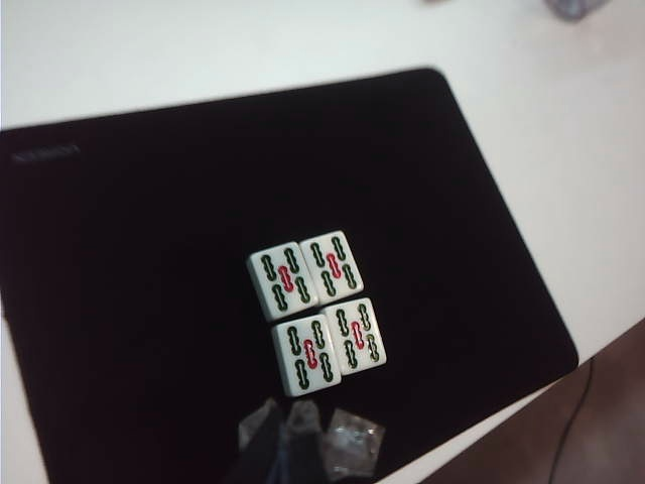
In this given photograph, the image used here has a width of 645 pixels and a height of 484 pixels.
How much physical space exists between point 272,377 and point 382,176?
0.577 ft

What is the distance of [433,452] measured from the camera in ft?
1.025

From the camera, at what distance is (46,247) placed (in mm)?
271

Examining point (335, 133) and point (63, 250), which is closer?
point (63, 250)

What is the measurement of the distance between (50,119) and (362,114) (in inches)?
8.84

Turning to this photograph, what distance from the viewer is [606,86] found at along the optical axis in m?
0.503

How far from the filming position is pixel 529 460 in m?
1.152

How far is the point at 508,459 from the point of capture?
3.727 feet

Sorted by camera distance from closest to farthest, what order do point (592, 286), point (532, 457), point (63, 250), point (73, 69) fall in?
point (63, 250)
point (73, 69)
point (592, 286)
point (532, 457)

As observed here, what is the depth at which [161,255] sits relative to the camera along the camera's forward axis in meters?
0.291

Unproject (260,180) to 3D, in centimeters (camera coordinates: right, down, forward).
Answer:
(-5.1, -4.5, 33.0)

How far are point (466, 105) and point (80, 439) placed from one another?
0.392 metres

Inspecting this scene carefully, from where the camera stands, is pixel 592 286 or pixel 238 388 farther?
pixel 592 286

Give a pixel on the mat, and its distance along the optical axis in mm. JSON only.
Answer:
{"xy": [131, 303], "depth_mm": 277}

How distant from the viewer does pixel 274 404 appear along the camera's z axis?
11.22 inches

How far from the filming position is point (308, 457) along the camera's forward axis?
0.264ft

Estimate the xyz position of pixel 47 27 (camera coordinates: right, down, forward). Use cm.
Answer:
(-19.7, -15.0, 31.8)

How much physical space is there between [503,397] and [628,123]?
0.347 m
